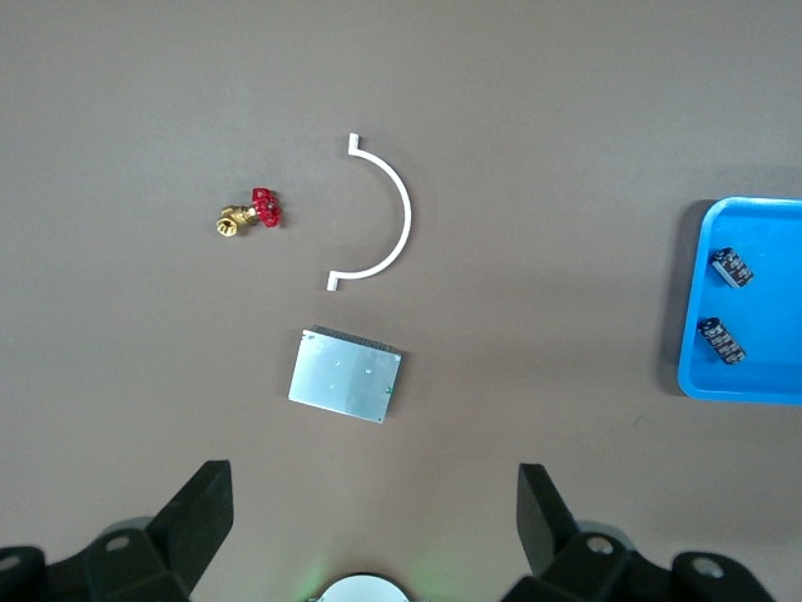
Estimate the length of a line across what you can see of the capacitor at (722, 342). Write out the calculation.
Physical size ≈ 7.3 cm
Opposite edges: (703, 319), (739, 362)
Size in pixels = √((739 - 703)² + (362 - 319)²) = 56 px
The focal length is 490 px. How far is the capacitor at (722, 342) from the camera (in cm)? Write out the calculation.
Depth = focal length × physical size / size in pixels = 490 × 7.3 / 56 = 63.9 cm
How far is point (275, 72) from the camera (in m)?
0.60
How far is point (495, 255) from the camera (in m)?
0.64
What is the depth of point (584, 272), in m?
0.64
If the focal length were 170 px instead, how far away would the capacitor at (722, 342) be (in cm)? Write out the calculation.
Depth = focal length × physical size / size in pixels = 170 × 7.3 / 56 = 22.2 cm
